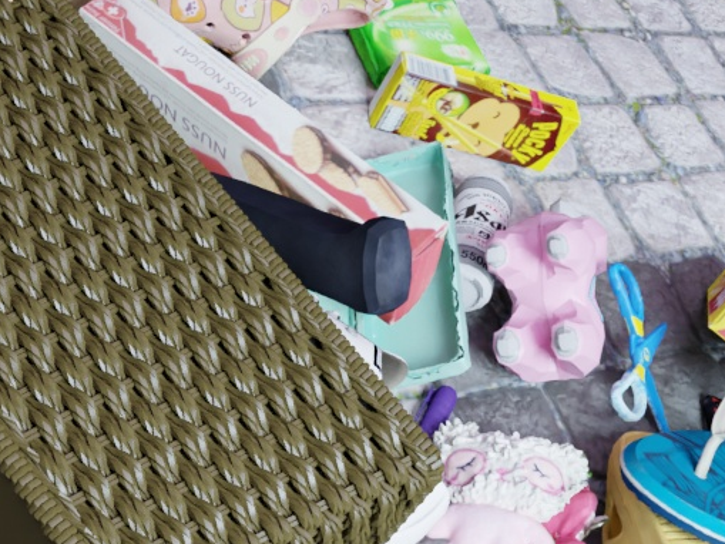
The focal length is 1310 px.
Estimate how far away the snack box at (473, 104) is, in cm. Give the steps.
Edges: (379, 87), (570, 137)
Actual size across the view ≈ 14.8 cm
Size in the image = √((570 − 379)² + (137 − 87)²) = 197 px
Depth = focal length × actual size ÷ size in the image = 1310 × 14.8 ÷ 197 = 98.4 cm
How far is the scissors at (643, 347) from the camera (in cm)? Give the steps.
Edges: (625, 263), (628, 421)
Actual size across the view ≈ 10.6 cm
Size in the image = √((628 − 625)² + (421 − 263)²) = 158 px
Depth = focal length × actual size ÷ size in the image = 1310 × 10.6 ÷ 158 = 87.9 cm
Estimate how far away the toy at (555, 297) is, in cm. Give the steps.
Edges: (544, 211), (544, 382)
Actual size across the view ≈ 11.5 cm
Size in the image = 382 − 211 = 171 px
Depth = focal length × actual size ÷ size in the image = 1310 × 11.5 ÷ 171 = 88.1 cm
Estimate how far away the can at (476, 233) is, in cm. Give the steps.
Edges: (475, 176), (482, 308)
Actual size across the view ≈ 9.1 cm
Size in the image = √((482 − 475)² + (308 − 176)²) = 132 px
Depth = focal length × actual size ÷ size in the image = 1310 × 9.1 ÷ 132 = 90.3 cm
